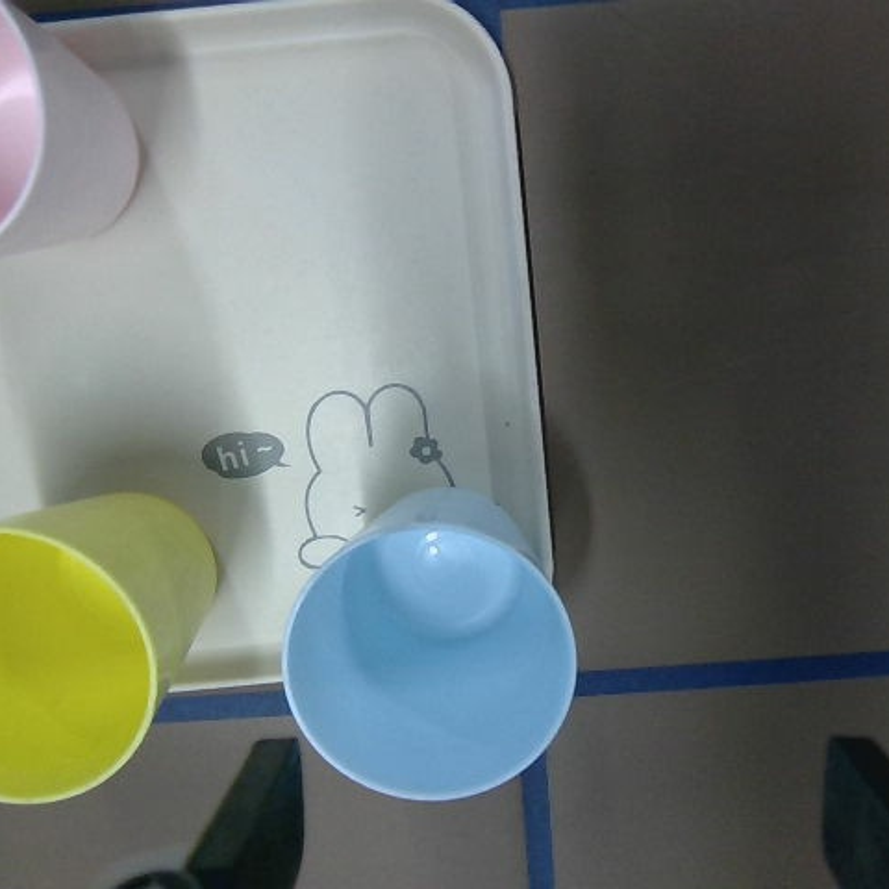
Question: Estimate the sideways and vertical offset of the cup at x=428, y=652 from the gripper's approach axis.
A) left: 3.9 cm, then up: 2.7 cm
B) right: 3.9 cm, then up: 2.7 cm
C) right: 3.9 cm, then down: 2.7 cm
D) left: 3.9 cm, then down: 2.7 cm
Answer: D)

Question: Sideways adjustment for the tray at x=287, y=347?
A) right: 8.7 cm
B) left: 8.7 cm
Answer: B)

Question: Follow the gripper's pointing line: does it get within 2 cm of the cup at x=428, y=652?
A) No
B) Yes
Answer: A)

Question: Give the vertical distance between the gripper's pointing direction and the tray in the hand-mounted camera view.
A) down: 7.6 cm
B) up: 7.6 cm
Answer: B)

